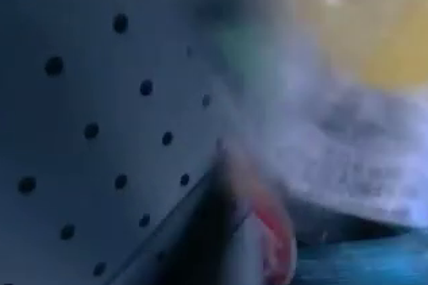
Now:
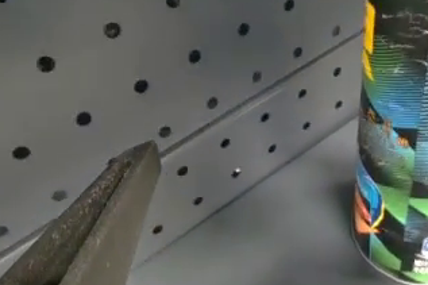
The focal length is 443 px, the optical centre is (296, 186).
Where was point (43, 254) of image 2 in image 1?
on the gripper
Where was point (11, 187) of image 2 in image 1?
out of view
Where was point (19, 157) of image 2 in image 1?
out of view
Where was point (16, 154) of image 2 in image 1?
out of view
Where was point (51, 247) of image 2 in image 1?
on the gripper
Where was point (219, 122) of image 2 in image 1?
out of view
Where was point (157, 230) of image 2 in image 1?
out of view
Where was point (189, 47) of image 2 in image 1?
out of view
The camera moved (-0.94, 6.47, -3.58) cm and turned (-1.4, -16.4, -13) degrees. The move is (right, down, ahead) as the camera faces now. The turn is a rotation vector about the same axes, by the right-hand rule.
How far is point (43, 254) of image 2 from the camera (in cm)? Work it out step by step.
In image 1: it moves with the camera, so can't triangulate
Depth by eye ≈ 8.5 cm
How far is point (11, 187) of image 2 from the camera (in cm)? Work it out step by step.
In image 1: out of view, so can't triangulate
Depth by eye ≈ 16.2 cm
